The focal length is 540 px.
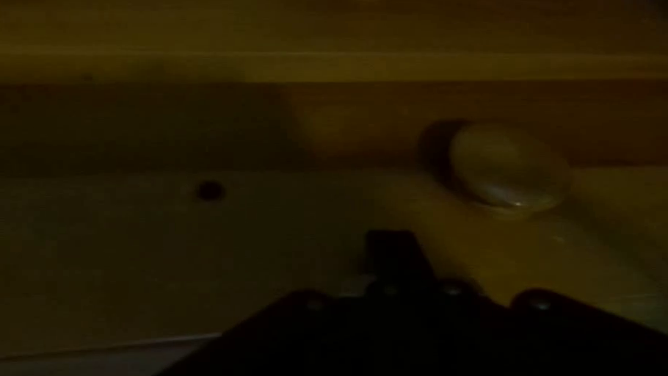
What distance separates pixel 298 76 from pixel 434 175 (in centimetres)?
10.1

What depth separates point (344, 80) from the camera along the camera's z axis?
0.990 feet

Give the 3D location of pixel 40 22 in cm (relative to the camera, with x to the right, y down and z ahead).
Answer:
(-16.7, -9.4, 29.7)

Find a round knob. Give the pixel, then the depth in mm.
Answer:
(509,167), 239 mm

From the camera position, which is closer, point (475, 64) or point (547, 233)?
point (547, 233)

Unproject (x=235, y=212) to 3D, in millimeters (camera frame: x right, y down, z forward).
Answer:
(-40, 10, 212)

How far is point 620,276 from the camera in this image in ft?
0.715

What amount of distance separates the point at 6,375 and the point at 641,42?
41.1 cm

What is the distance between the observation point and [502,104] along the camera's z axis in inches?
11.97

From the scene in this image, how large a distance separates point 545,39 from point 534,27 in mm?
13

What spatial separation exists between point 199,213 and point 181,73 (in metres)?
0.107

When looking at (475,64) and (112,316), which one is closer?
(112,316)

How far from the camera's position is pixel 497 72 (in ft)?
1.085

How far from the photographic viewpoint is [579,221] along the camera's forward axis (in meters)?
0.236

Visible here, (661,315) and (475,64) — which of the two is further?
(475,64)

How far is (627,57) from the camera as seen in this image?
14.41 inches

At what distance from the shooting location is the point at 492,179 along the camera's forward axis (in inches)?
9.12

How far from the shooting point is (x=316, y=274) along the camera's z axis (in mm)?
197
